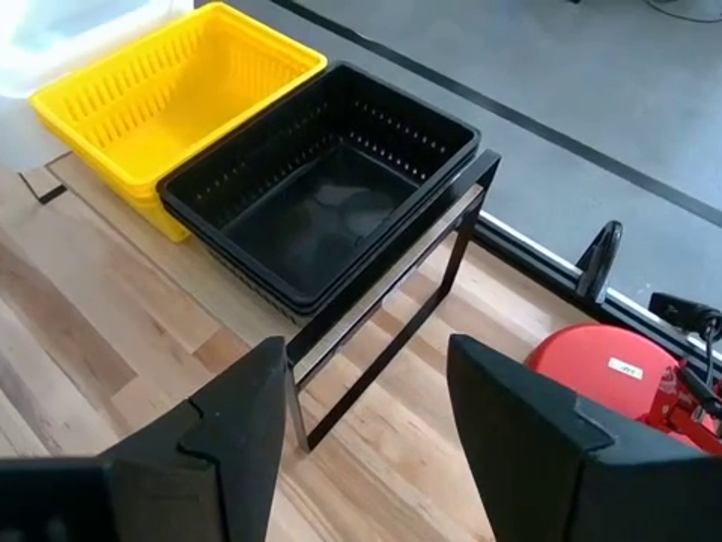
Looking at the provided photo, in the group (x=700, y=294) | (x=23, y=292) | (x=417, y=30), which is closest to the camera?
(x=23, y=292)

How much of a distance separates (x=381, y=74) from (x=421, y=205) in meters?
1.989

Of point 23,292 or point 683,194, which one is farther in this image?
point 683,194

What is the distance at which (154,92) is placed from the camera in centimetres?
33.7

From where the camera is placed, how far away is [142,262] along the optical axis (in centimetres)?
48.1

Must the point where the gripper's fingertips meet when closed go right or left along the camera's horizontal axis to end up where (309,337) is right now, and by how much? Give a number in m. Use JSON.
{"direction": "left", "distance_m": 0.029}

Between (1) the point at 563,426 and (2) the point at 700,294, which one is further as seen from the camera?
(2) the point at 700,294

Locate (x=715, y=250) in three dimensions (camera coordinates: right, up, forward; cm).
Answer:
(114.5, 6.6, 164.0)

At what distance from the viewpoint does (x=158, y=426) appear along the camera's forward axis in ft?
0.205

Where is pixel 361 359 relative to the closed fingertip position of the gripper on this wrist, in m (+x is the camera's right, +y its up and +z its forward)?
(-0.003, -0.060, 0.330)

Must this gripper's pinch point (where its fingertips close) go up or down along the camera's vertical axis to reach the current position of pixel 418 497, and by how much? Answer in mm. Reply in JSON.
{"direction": "down", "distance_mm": 158}

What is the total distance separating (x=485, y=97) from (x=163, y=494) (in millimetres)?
2186

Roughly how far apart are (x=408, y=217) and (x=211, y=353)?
0.260 metres

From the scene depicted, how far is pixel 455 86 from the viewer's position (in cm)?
206.1

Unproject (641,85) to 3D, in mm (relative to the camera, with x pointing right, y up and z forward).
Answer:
(1188, 790, 2136)

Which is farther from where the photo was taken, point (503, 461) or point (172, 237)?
point (172, 237)

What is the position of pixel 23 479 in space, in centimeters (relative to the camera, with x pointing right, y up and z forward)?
(-2.4, -1.5, 3.2)

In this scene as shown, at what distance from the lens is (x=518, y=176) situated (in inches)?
70.21

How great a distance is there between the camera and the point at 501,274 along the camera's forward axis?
1.603ft

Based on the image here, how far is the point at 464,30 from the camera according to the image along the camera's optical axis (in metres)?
2.305

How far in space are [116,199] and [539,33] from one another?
247.2cm

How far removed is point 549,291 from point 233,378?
17.63 inches

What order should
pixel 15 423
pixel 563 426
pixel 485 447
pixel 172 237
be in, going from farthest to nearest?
1. pixel 15 423
2. pixel 172 237
3. pixel 485 447
4. pixel 563 426

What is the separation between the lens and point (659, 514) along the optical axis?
0.164 feet

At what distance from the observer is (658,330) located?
447mm

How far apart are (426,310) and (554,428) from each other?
15.68 inches

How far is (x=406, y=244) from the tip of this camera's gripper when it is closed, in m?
0.167
